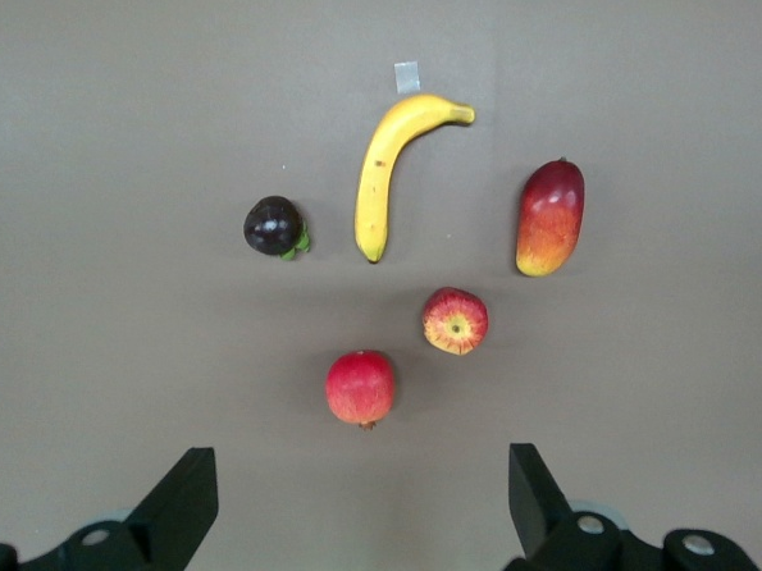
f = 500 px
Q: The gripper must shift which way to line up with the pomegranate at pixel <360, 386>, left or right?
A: left
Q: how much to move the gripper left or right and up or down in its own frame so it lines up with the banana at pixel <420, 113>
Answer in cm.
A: 3.3 to the right / 18.8 up
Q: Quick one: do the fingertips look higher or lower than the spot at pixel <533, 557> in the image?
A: higher
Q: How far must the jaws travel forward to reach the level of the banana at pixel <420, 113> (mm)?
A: 349
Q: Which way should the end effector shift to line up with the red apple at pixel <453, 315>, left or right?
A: right
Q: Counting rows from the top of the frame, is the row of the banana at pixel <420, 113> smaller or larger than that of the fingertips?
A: smaller
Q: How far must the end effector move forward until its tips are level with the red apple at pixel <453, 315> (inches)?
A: 13.3
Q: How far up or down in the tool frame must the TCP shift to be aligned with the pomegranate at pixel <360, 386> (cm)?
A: 9.1 down
